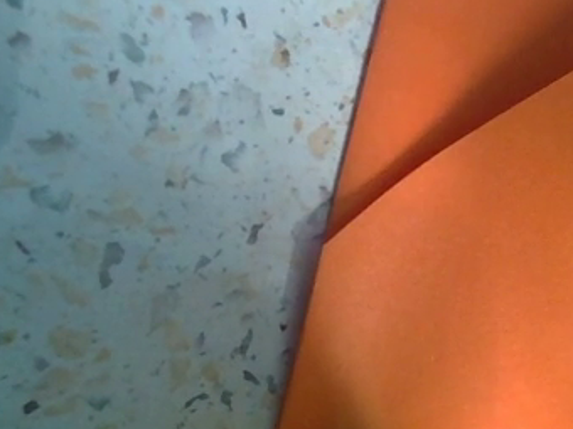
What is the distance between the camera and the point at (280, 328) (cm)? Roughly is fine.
9

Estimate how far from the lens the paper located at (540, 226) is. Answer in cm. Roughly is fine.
10

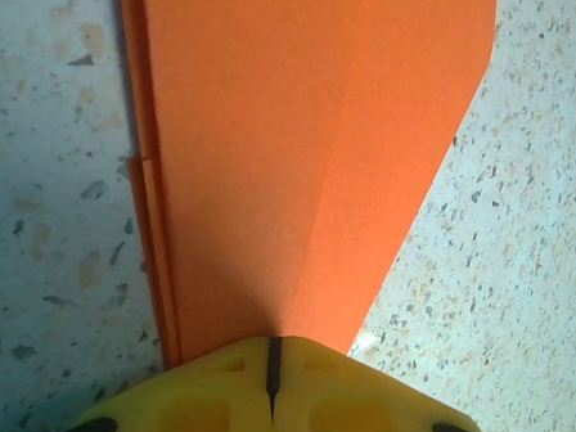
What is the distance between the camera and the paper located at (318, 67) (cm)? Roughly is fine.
9

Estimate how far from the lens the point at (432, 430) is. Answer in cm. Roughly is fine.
6

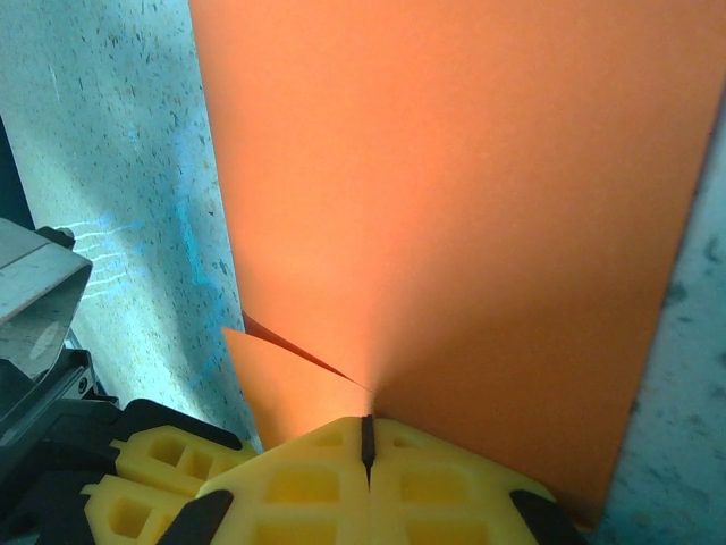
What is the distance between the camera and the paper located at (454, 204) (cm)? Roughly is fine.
6

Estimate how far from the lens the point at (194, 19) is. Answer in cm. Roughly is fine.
10

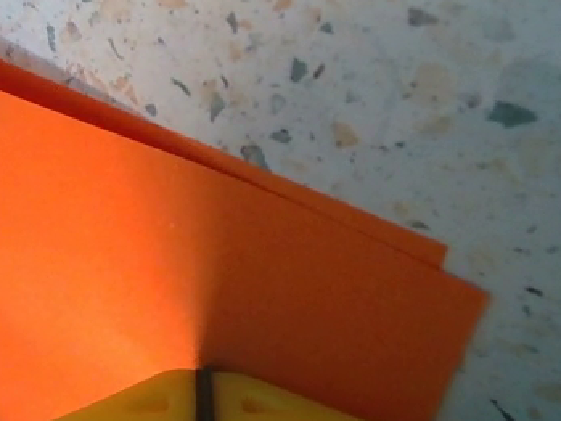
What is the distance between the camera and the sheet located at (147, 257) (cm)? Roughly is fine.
9

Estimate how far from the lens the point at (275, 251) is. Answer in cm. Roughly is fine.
8

